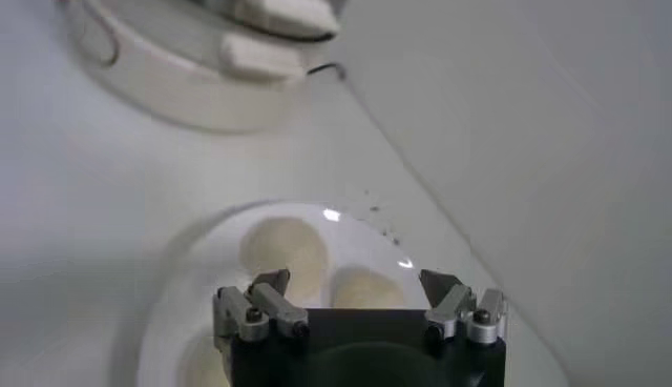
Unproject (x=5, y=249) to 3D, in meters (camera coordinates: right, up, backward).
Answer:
(-0.233, -0.038, -0.239)

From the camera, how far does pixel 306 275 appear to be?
341 millimetres

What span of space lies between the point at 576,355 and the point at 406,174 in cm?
33.3

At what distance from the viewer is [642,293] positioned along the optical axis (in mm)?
396

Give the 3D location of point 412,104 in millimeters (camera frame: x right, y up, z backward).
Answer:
(111, 138, -526)

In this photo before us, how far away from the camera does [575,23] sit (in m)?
0.39

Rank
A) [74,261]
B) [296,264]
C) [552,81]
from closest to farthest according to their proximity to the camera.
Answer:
1. [74,261]
2. [296,264]
3. [552,81]

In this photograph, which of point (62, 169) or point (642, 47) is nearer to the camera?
point (62, 169)

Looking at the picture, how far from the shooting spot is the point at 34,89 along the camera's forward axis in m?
0.30

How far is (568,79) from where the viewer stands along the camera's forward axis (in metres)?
0.41

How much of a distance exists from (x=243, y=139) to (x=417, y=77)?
27.7 centimetres

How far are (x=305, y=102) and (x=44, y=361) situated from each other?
0.38 m

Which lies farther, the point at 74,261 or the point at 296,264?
the point at 296,264

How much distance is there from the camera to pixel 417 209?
485mm

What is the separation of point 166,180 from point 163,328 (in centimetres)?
13.8

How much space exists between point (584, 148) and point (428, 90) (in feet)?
0.70

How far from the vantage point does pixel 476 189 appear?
0.51 metres

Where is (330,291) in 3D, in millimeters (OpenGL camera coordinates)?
(-10, -97, -346)

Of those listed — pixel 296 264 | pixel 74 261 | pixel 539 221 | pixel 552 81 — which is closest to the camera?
pixel 74 261

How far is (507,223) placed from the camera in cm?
49.9

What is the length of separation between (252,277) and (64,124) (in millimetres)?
215

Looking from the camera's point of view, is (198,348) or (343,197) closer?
(198,348)

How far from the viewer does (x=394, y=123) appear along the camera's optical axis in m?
0.55
